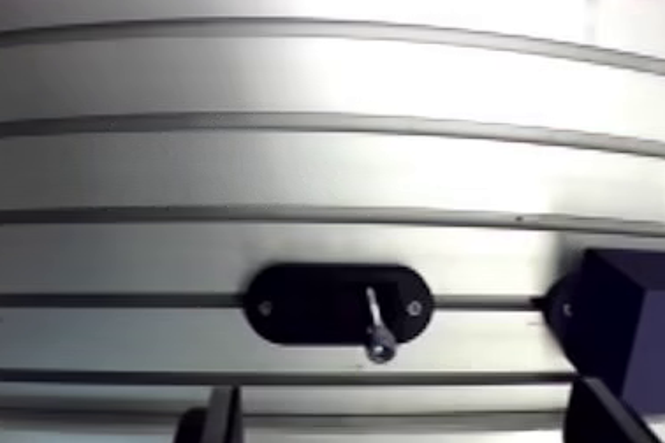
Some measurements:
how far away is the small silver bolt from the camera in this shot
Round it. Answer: The depth of the small silver bolt is 14 inches.
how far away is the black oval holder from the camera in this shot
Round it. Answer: The depth of the black oval holder is 14 inches.
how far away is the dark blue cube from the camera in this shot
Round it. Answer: The depth of the dark blue cube is 12 inches.
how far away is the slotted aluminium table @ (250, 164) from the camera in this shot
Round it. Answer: The depth of the slotted aluminium table is 14 inches.
